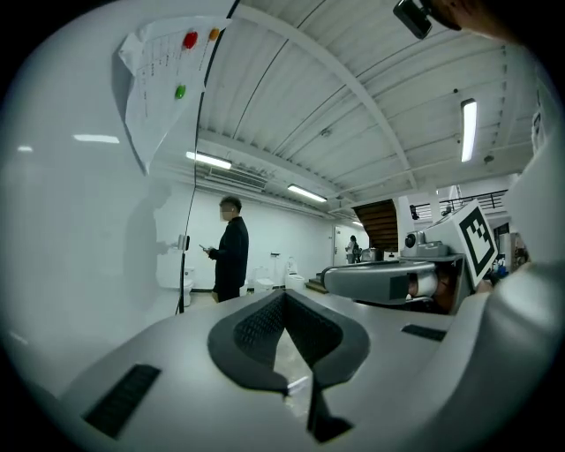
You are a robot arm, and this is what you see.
When the spot at <172, 256> and the spot at <260, 228> are compared by camera distance, the farther is the spot at <260, 228>.
In the real scene, the spot at <258, 274> and the spot at <172, 256> are separated by 2.98 meters, point to point.
The estimated depth of the spot at <264, 229> from the camera is 3.79 meters.
The spot at <255, 213> lies at roughly 3.71 meters from the camera.
